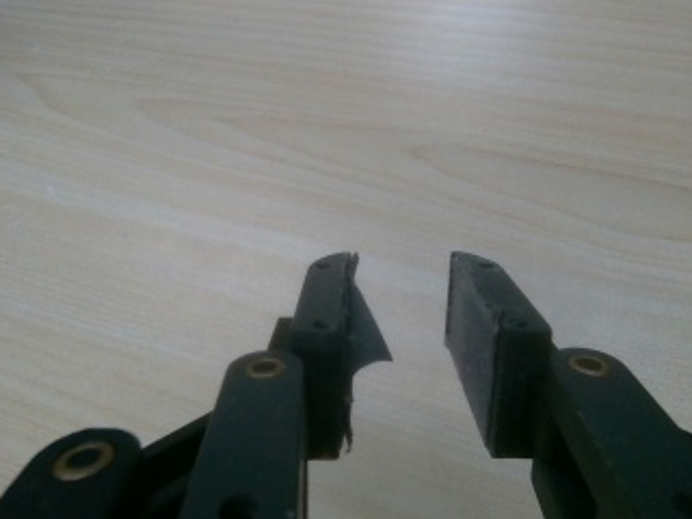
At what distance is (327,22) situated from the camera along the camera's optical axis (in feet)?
0.79

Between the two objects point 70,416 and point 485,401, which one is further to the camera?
point 70,416

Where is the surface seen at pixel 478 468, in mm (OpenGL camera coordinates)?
(42, -67, -148)

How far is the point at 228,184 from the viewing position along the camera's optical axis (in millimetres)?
214

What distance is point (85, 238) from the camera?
0.721 ft

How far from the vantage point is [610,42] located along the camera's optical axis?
0.20 meters

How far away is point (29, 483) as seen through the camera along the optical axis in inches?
2.18

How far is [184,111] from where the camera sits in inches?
9.38

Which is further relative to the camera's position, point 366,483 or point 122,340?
point 122,340

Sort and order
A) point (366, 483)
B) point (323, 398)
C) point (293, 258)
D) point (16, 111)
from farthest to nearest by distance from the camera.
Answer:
point (16, 111) > point (293, 258) > point (366, 483) > point (323, 398)

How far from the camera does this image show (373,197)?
0.641ft

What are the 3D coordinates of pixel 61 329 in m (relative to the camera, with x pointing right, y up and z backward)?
(-0.121, -0.030, -0.202)

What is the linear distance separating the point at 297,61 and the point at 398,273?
0.415ft

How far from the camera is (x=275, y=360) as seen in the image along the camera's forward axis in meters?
0.07

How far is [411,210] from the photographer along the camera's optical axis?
0.19m

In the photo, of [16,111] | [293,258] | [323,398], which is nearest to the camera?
[323,398]

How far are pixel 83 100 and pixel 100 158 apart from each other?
0.153ft

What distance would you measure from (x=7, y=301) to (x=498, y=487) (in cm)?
21.8

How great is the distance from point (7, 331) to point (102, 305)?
0.05 meters

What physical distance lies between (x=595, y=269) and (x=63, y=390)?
0.688 feet

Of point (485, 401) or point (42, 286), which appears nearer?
point (485, 401)

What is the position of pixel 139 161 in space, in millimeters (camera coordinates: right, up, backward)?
(-101, 48, -231)

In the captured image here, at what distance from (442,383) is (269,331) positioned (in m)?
0.07
